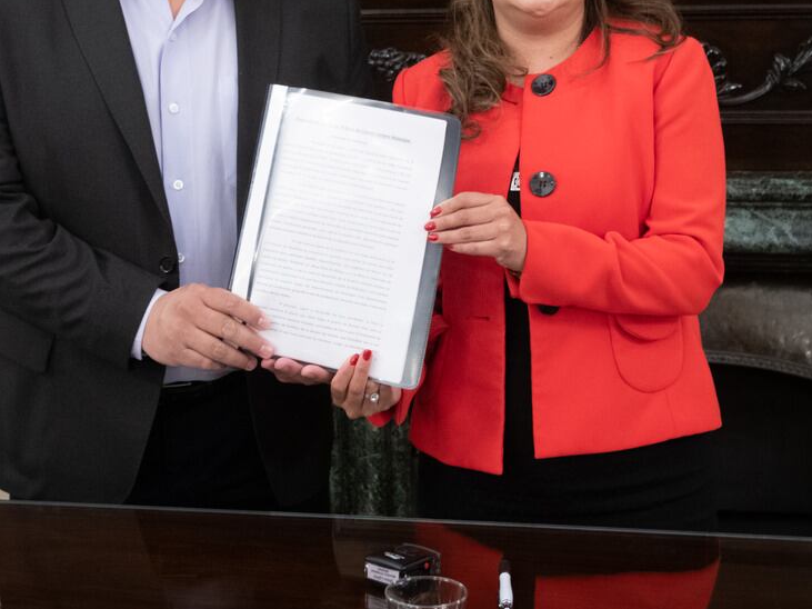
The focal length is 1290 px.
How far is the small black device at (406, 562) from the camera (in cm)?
121.0
